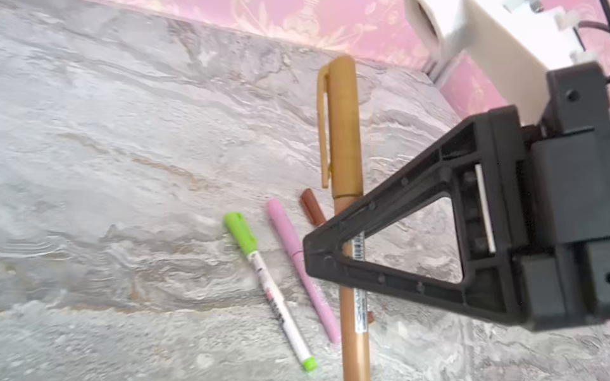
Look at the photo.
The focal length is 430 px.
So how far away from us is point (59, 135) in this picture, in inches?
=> 14.5 in.
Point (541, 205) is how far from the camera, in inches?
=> 4.3 in.
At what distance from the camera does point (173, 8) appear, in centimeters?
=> 58.4 cm.
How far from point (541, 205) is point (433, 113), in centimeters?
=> 63.8 cm.
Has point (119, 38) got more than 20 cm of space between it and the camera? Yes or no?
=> Yes.
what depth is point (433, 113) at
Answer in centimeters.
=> 71.4 cm.
